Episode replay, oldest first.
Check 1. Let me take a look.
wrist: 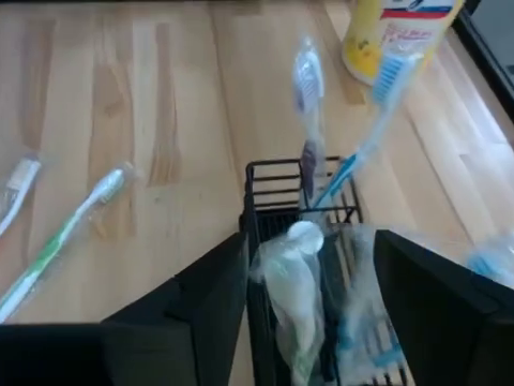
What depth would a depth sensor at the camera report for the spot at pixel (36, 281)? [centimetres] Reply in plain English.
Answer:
The spot at pixel (36, 281) lies at roughly 29.5 cm from the camera.
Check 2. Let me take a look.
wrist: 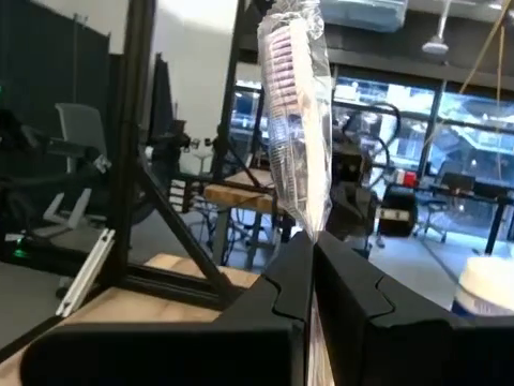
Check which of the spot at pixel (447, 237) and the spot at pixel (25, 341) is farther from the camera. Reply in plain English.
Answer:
Depth comparison of the spot at pixel (447, 237) and the spot at pixel (25, 341): the farther is the spot at pixel (447, 237).
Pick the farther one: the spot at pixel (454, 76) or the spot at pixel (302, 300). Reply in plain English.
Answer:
Between the spot at pixel (454, 76) and the spot at pixel (302, 300), the object deeper in the scene is the spot at pixel (454, 76).
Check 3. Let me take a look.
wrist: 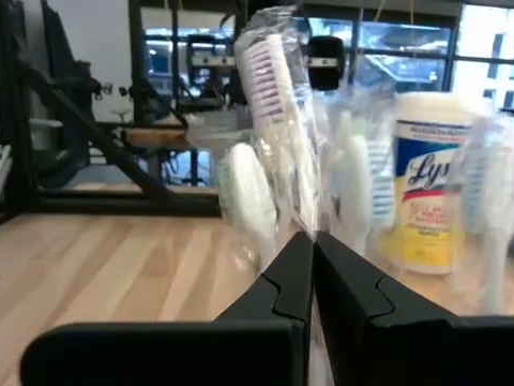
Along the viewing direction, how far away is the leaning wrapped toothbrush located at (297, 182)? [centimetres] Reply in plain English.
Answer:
Along the camera's viewing axis, the leaning wrapped toothbrush located at (297, 182) is 11.0 cm out.
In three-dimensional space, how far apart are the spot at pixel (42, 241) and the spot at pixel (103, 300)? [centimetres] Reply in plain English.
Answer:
The straight-line distance between the spot at pixel (42, 241) and the spot at pixel (103, 300) is 18.2 cm.
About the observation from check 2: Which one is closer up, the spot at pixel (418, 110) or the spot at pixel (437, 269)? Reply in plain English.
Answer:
Out of the spot at pixel (418, 110) and the spot at pixel (437, 269), closest to the camera is the spot at pixel (437, 269).
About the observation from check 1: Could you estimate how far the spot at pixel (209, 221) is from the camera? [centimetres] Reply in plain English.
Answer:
The spot at pixel (209, 221) is at a depth of 32.8 cm.
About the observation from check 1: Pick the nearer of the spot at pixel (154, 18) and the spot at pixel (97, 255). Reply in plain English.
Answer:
Of the spot at pixel (154, 18) and the spot at pixel (97, 255), nearest the camera position is the spot at pixel (97, 255).
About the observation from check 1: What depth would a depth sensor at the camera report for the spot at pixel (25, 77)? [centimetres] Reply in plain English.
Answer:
Seen from the camera, the spot at pixel (25, 77) lies at a depth of 39.2 cm.
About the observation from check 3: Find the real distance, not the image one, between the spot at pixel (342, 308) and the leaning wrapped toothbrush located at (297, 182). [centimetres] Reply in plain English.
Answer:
The vector from the spot at pixel (342, 308) to the leaning wrapped toothbrush located at (297, 182) has a length of 4.6 cm.
